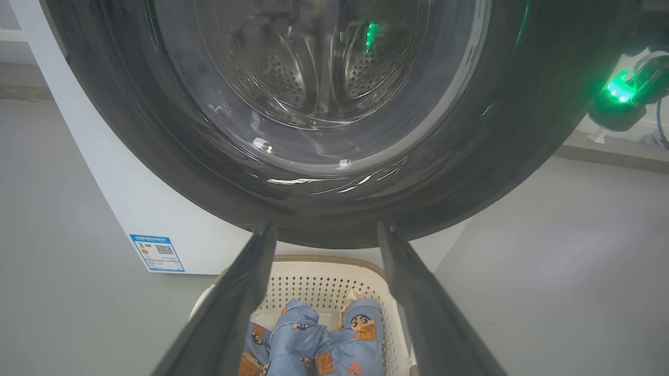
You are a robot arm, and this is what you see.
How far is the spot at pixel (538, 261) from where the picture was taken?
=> 67.6 cm
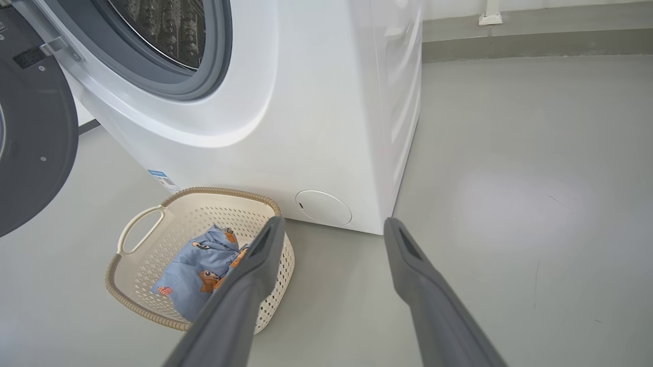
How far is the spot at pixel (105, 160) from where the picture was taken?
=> 102.0 cm
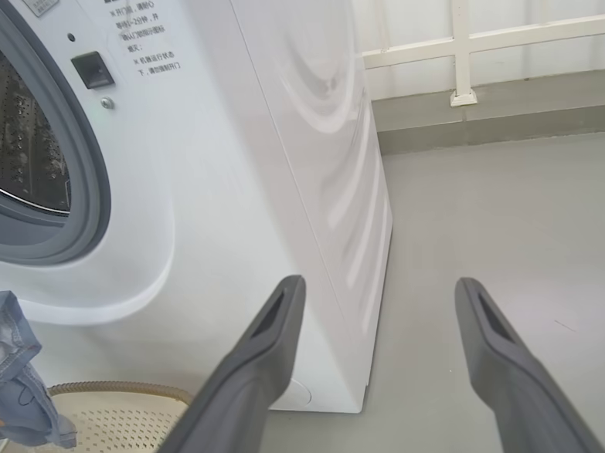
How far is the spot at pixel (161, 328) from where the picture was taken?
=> 43.7 cm
